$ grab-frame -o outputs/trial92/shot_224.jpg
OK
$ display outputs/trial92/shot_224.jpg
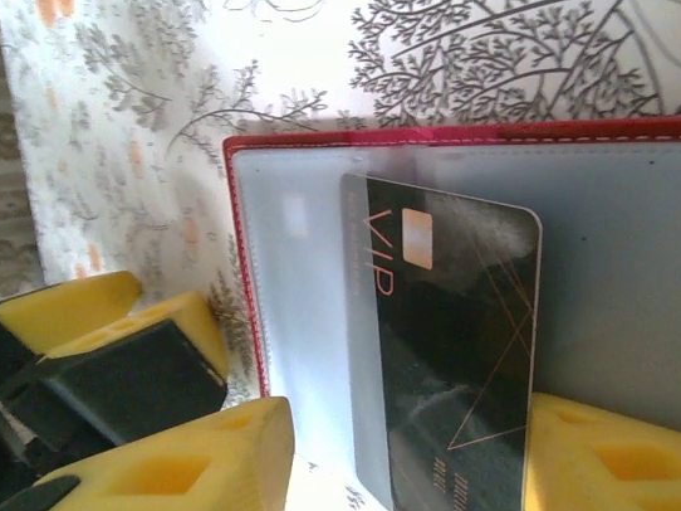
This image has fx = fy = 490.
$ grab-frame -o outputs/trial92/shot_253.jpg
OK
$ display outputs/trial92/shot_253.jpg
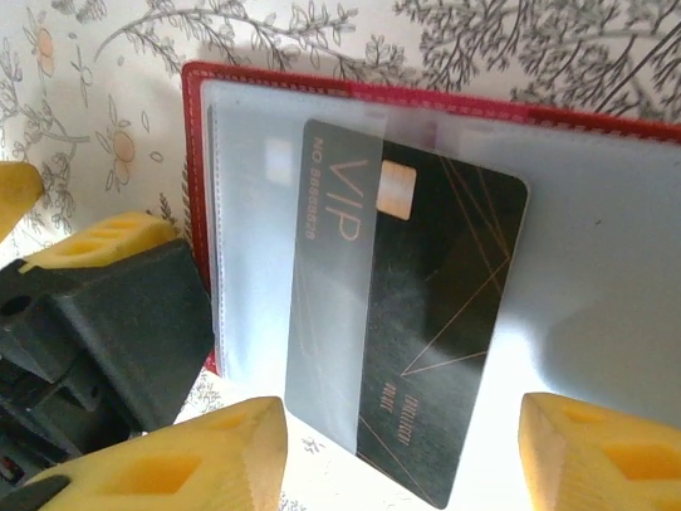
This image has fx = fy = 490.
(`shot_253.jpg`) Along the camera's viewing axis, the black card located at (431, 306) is 11.0cm out.
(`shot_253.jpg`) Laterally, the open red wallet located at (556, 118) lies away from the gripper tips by 2.9cm to the right.
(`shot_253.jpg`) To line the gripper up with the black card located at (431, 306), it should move 0.7cm to the right and 1.0cm up.
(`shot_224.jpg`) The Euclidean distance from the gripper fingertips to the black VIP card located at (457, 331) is 1.9cm.
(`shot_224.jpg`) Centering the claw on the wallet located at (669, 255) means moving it 3.9cm to the right and 3.8cm up.
